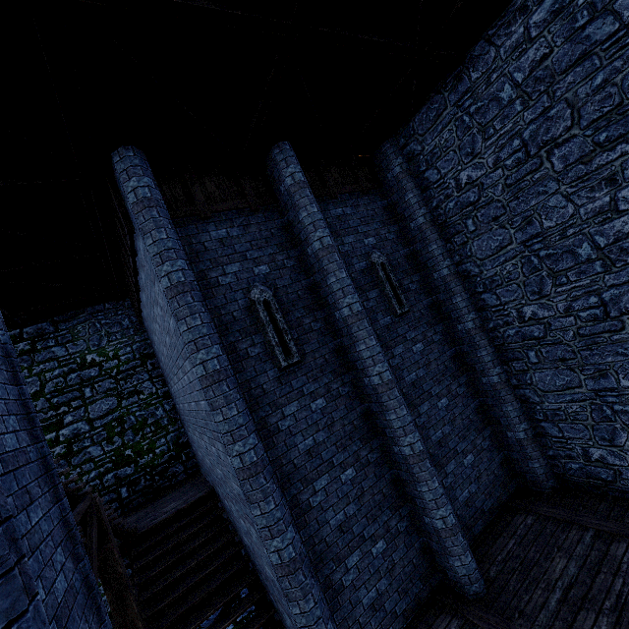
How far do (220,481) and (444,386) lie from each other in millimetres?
5819

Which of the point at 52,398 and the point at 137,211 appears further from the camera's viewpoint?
the point at 52,398

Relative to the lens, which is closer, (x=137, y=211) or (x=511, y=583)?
(x=137, y=211)

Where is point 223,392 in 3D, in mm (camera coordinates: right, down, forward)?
(-1393, 1198, 4820)

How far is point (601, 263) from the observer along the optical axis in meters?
5.84

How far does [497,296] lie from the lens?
24.9 ft

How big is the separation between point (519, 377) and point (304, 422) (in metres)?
5.54

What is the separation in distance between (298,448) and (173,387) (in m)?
5.38

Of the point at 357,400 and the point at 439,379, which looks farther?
the point at 439,379

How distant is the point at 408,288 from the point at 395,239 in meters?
1.43

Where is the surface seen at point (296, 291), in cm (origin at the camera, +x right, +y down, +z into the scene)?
(-39, -50, 682)

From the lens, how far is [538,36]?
559 cm

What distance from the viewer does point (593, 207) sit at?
5.70 meters

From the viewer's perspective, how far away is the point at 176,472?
11.1 meters

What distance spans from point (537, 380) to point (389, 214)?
556cm

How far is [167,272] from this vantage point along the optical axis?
4.96m

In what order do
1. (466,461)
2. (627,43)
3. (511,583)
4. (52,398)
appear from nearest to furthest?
(627,43) < (511,583) < (466,461) < (52,398)

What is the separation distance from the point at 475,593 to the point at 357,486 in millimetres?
2892

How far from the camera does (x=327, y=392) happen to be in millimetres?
6531

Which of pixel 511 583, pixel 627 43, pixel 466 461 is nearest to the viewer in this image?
pixel 627 43

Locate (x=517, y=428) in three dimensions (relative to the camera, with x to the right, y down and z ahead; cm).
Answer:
(508, 284, 788)

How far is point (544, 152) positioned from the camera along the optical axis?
19.7ft

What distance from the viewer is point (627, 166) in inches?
204
